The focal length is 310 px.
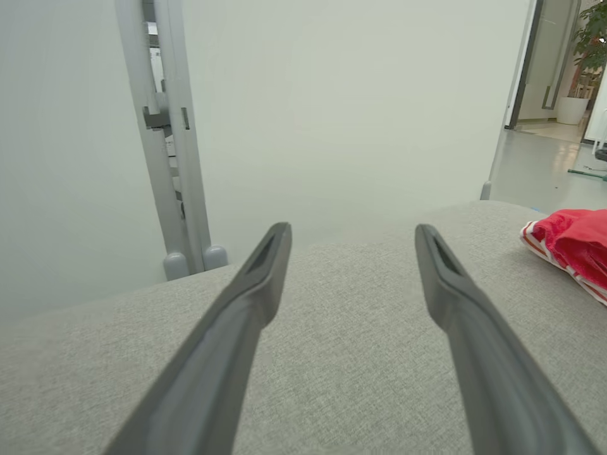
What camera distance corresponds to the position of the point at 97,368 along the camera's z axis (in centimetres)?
22.7

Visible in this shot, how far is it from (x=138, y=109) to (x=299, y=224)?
1.226ft

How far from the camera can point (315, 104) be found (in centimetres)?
62.3

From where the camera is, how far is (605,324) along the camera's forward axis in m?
0.24

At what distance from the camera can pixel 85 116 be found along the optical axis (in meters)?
0.49

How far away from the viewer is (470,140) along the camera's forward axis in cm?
89.2

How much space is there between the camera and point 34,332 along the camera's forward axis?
0.27 metres

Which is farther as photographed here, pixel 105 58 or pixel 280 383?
pixel 105 58

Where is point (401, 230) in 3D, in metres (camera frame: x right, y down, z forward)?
(0.138, 0.005, 0.420)

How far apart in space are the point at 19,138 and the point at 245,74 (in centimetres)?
33.9

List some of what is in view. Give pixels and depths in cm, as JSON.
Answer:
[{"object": "grey metal post", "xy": [159, 127], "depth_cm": 53.5}]

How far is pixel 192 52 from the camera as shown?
50.0 centimetres

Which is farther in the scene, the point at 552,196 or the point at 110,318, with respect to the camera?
the point at 552,196

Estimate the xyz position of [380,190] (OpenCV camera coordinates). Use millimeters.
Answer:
(207, -99, 801)

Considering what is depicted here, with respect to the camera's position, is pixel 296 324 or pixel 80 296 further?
pixel 80 296

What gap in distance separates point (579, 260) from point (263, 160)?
0.52 meters

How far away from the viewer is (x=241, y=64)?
0.54m

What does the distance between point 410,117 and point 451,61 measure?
0.616 feet
